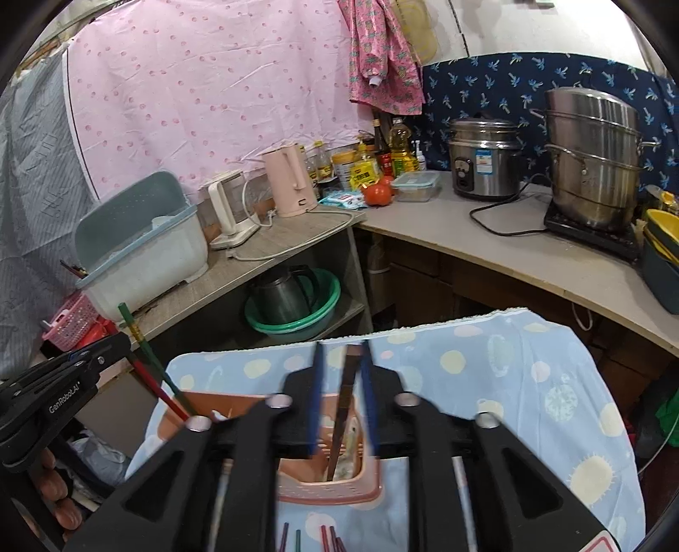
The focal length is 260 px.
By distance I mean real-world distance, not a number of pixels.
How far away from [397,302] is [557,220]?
696 millimetres

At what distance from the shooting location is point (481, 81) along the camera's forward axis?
2.144ft

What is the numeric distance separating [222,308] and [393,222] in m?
0.690

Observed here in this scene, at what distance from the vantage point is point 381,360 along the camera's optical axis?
1.199 feet

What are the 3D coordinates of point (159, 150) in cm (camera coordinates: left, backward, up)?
(58.6, -61.2, 43.6)

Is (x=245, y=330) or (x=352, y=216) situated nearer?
(x=352, y=216)

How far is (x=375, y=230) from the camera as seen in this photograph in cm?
72.4

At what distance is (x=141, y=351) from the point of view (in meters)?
0.525

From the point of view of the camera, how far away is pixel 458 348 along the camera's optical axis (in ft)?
1.103

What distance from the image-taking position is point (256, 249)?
706mm

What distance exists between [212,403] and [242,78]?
3.310ft

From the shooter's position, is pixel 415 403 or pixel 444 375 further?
pixel 444 375

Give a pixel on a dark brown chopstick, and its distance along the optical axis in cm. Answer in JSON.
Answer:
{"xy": [343, 408], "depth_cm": 11.9}

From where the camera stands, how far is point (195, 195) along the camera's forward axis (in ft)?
2.470

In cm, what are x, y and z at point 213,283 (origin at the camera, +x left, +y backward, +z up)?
(31.9, -60.1, 0.7)

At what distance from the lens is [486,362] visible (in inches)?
12.01

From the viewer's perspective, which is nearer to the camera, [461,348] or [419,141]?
[461,348]

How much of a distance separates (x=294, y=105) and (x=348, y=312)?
844mm
